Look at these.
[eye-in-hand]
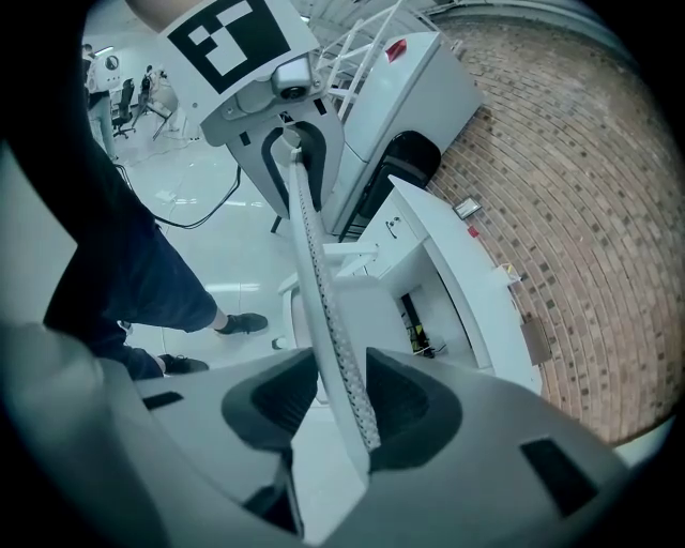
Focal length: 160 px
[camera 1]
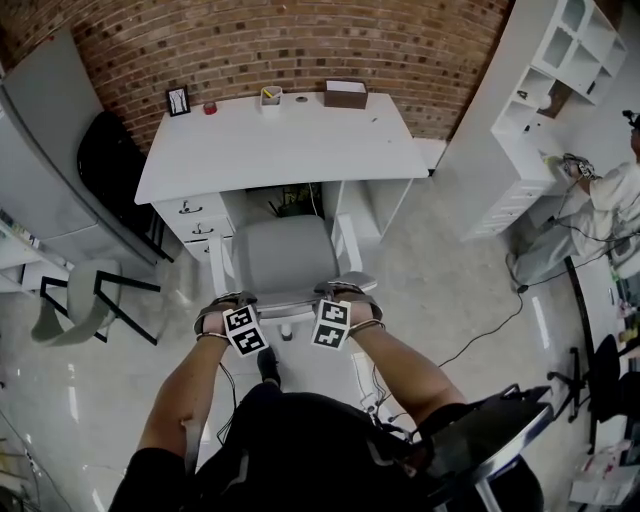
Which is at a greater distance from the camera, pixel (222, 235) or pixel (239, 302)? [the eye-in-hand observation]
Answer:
Pixel (222, 235), it's more distant.
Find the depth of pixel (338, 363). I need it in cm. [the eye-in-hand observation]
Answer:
8.5cm.
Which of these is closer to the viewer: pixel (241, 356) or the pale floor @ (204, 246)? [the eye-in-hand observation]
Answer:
Pixel (241, 356) is in front.
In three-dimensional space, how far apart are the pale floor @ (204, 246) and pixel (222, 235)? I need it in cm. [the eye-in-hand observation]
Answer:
I get 14.2cm.
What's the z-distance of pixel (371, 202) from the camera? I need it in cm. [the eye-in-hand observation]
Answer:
It's roughly 100.4cm from the lens.
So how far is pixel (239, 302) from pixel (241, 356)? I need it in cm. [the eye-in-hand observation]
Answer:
I'd say 28.0cm.
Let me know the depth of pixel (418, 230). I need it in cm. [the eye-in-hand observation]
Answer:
I'd estimate 59.9cm.
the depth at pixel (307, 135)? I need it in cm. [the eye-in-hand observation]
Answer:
Depth: 12.7cm.
